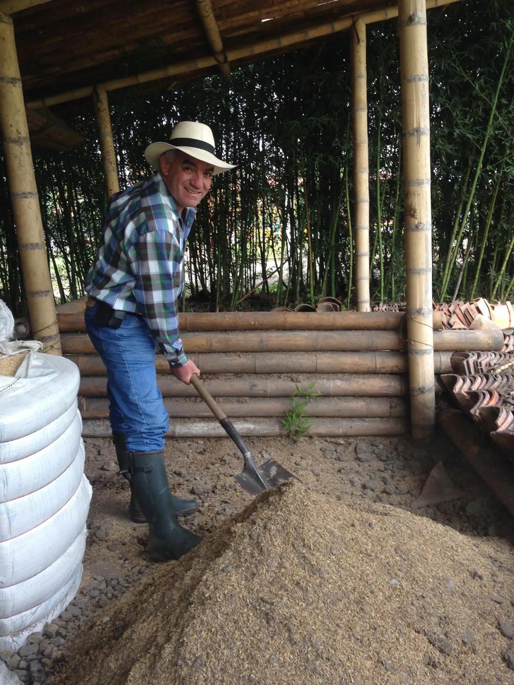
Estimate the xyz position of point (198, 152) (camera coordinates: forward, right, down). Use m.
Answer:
(2.23, -0.24, -0.79)

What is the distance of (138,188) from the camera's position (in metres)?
2.46

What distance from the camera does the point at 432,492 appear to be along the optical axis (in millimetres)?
2957

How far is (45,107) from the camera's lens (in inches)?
168

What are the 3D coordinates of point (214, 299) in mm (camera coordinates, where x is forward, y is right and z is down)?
(5797, -457, -464)

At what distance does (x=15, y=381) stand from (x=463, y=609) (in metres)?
1.62

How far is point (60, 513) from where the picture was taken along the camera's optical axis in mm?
1861

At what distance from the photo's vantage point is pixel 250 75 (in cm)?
496

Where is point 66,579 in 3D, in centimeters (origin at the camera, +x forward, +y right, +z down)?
(196, -70, 87)

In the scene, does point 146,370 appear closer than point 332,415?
Yes

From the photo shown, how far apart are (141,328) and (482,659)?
1775mm

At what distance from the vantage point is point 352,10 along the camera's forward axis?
4152 mm

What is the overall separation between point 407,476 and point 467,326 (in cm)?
156

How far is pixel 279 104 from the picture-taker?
16.5 feet

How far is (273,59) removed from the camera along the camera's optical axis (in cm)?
493

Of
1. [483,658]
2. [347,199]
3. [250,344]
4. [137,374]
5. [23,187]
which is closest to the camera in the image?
[483,658]

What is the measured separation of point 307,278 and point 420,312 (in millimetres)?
2608

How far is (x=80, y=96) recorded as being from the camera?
14.3 feet

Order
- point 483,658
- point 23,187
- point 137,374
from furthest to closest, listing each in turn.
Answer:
point 23,187 → point 137,374 → point 483,658

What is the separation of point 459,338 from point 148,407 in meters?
2.21

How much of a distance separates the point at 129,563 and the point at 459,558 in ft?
4.56

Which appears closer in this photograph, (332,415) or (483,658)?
(483,658)

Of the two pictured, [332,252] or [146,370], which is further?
[332,252]
